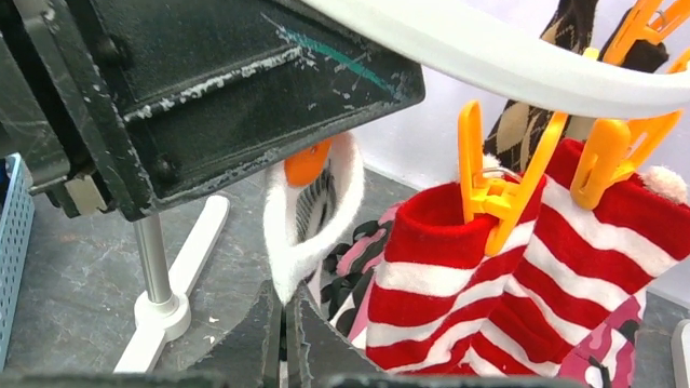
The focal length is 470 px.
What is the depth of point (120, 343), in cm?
49.2
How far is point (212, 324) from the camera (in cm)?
51.3
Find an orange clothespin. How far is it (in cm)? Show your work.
Position in the image: (640, 28)
Edges: (637, 2), (667, 34)
Span in the image = √((667 − 637)² + (34 − 2)²) = 44 px
Actual span ≈ 2.5 cm
Distance = focal length × actual span / span in the image = 470 × 2.5 / 44 = 26.7 cm
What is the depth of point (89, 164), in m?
0.116
